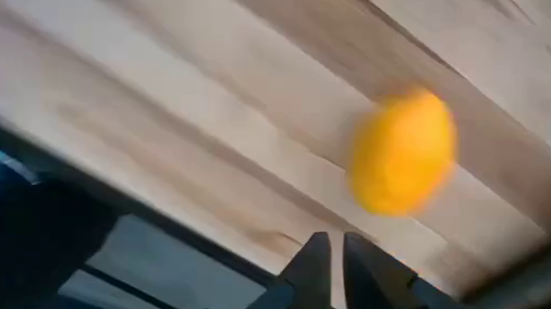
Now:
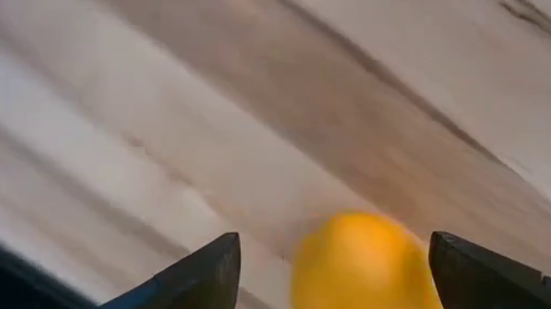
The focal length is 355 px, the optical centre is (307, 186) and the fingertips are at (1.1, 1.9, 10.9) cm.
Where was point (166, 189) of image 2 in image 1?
[241, 113]
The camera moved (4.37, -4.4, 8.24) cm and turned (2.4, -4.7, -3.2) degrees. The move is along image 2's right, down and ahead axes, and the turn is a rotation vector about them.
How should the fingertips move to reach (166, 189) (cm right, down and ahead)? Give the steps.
In image 1: (241, 113)
Lens distortion: small
With the camera's turn undone = (241, 113) rotated by (-2.4, 4.7, 3.2) degrees = (275, 126)
Shift in x = 275 − 166 = 109 px
Pixels from centre = 275 − 307 = -32 px
Depth = (focal length × move right − pixels from centre × move ahead) / shift = (355 × 4.37 − (-32) × 8.24) / 109 = (1551.35 − (-263.68)) / 109 = 1815.03 / 109 = 16.7 cm
Right of the camera = (x − centre x) × depth / focal length = (166 − 307) × 16.7 / 355 = -6.6 cm
Down from the camera = (y − centre y) × depth / focal length = (189 − 186) × 16.7 / 355 = 0.1 cm
Offset = (right, down, depth) − fingertips = (-6.6, 0.1, 16.7) − (1.1, 1.9, 10.9) = (-7.7, -1.8, 5.8) cm
Between the fingers? no
